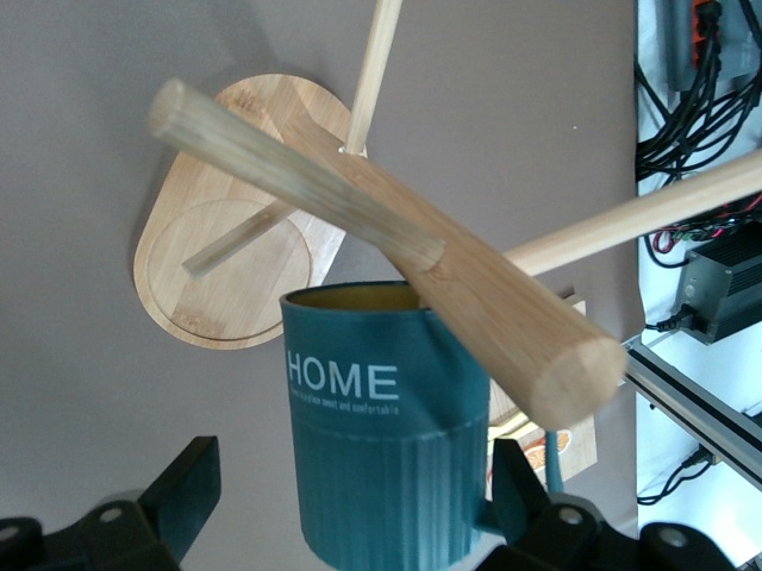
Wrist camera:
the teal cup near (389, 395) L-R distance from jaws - right by 1.2 cm
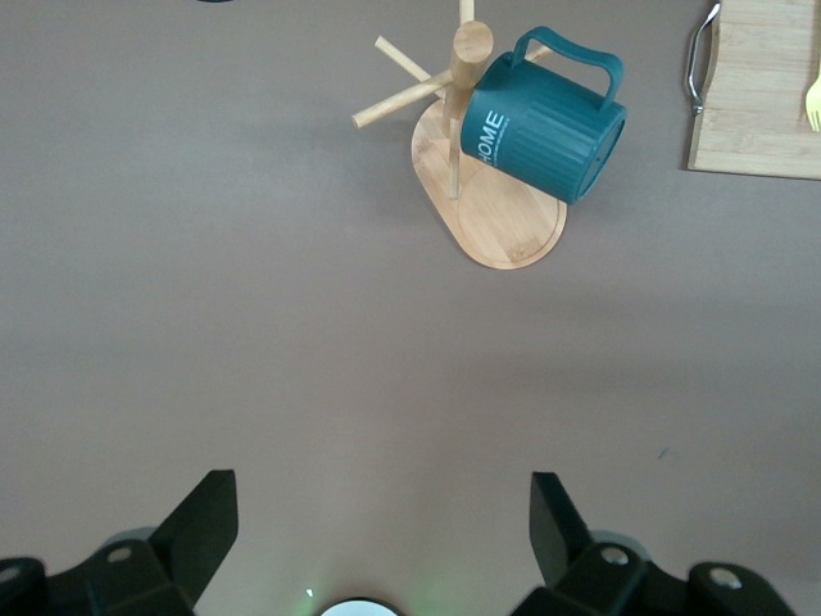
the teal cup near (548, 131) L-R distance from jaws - right by 10.1 cm
